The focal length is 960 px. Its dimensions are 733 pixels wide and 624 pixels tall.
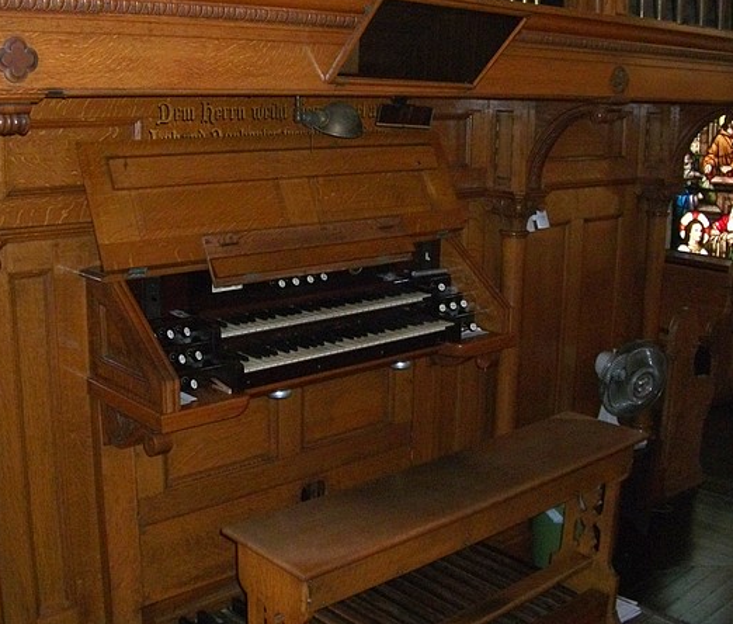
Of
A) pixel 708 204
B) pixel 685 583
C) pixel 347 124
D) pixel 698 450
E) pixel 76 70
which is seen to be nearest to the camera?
pixel 76 70

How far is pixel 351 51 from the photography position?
3.10 meters

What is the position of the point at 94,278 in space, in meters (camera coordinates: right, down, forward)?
(-0.94, -0.11, 3.26)

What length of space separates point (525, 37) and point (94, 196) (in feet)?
5.78

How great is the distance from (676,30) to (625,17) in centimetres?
39

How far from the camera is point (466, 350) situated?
3.99m

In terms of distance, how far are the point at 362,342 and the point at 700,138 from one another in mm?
6280

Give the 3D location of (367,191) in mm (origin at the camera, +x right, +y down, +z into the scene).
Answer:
(3, -496, 3947)

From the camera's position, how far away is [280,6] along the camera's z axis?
9.33 feet

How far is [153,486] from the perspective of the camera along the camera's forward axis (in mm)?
3765

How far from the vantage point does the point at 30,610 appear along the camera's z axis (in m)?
3.52

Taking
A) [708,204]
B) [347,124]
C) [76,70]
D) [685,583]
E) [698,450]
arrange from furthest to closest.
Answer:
[708,204] → [698,450] → [685,583] → [347,124] → [76,70]

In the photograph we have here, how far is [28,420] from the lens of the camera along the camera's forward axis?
3.38 m

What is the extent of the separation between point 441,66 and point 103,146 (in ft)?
4.02

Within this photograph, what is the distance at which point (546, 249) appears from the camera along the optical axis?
5.24 metres

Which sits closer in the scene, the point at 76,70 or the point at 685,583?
the point at 76,70

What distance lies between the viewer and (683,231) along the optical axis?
900 cm

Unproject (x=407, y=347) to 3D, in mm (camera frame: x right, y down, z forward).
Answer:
(161, 139, 3759)

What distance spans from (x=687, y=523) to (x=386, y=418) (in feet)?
6.91

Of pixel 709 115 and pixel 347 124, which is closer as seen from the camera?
pixel 347 124

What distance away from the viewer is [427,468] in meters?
3.57

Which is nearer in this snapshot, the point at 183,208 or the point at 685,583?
the point at 183,208

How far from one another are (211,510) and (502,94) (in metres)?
2.05
